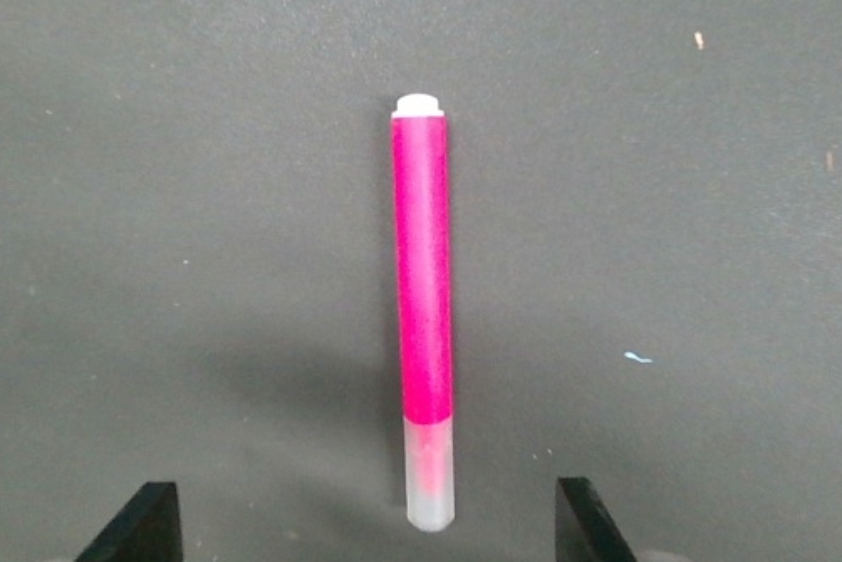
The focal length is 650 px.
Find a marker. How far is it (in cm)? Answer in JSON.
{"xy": [418, 123], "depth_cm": 18.4}
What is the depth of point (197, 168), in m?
0.198
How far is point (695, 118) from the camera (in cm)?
19.2
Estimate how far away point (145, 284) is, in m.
0.205
